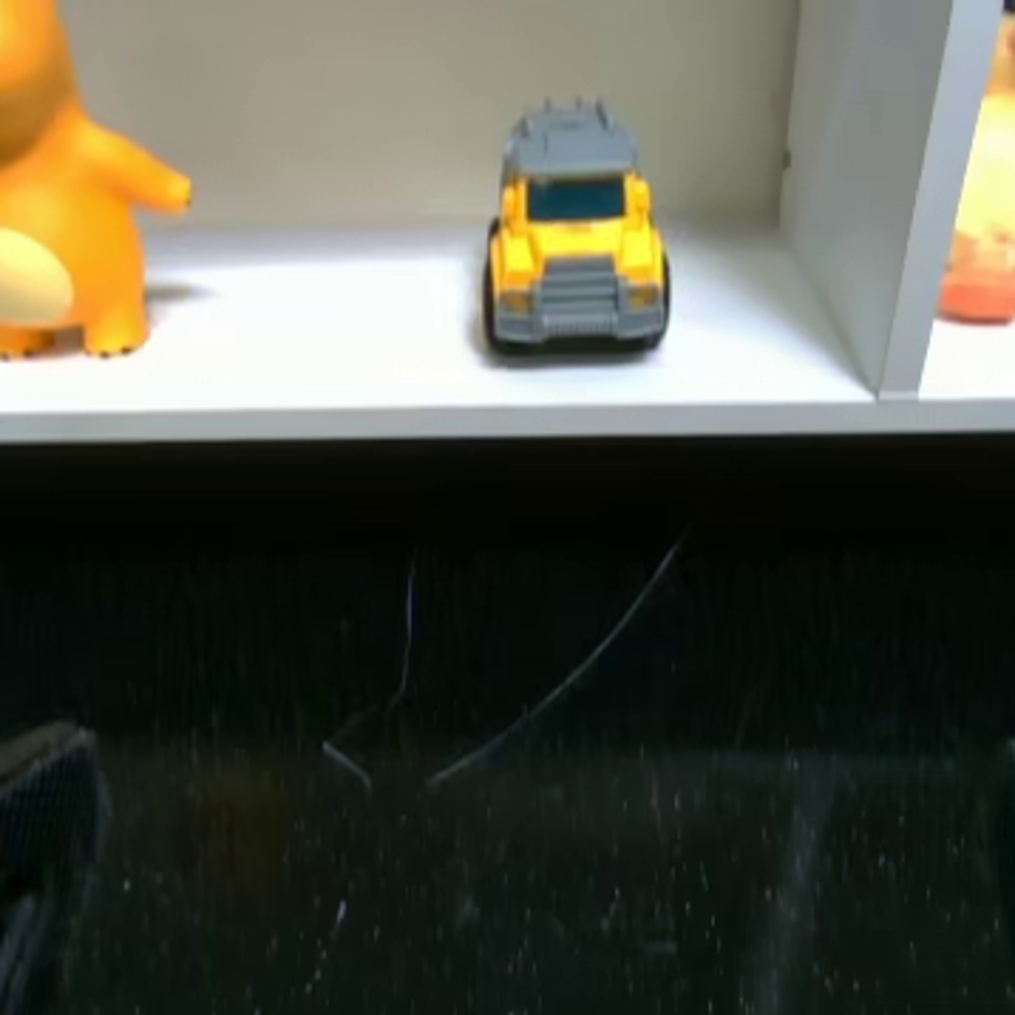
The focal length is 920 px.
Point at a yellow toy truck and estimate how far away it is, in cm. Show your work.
Pixel: (579, 267)
Edges: (491, 228), (656, 228)
Apparent span = 656 - 491 = 165 px
Real span ≈ 5.4 cm
Depth = focal length × real span / apparent span = 920 × 5.4 / 165 = 30.1 cm
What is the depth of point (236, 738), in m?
0.303
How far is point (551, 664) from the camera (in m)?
0.327
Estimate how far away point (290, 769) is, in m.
0.292
